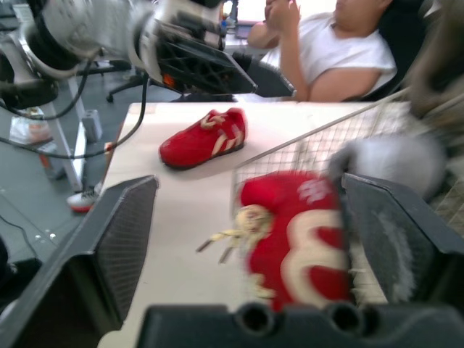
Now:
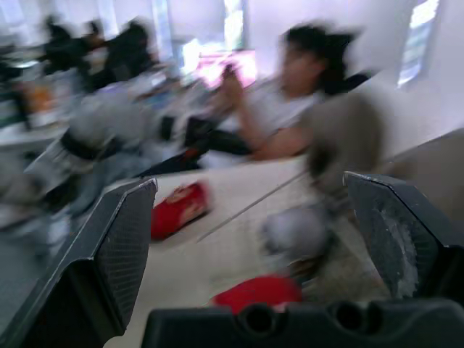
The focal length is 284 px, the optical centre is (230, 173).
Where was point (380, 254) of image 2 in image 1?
on the gripper
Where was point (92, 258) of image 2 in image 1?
on the gripper
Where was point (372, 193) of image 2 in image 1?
on the gripper
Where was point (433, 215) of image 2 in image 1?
on the gripper
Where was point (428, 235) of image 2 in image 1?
on the gripper
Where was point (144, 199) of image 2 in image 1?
on the gripper
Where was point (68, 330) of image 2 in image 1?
on the gripper
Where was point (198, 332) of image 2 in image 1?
on the gripper
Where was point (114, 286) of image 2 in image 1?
on the gripper
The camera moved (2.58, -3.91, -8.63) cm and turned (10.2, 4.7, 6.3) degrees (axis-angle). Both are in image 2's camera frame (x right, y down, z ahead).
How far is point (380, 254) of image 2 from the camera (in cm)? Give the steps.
In image 1: it moves with the camera, so can't triangulate
Estimated depth ≈ 8.1 cm
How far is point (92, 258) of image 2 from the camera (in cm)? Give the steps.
In image 1: it moves with the camera, so can't triangulate
Estimated depth ≈ 5.9 cm
